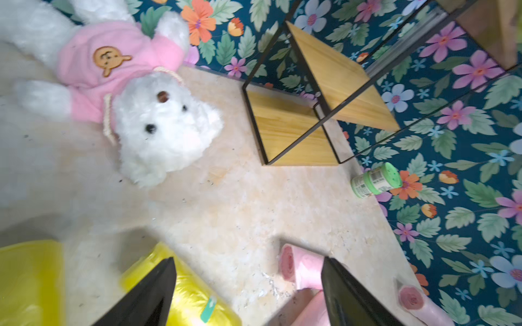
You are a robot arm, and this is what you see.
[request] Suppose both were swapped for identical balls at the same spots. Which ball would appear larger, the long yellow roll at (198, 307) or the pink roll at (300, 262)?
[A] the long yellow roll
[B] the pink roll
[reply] [A]
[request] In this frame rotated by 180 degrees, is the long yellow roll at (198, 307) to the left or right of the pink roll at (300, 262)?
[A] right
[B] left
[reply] [A]
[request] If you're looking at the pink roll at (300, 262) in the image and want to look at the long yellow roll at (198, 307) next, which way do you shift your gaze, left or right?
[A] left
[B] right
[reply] [A]
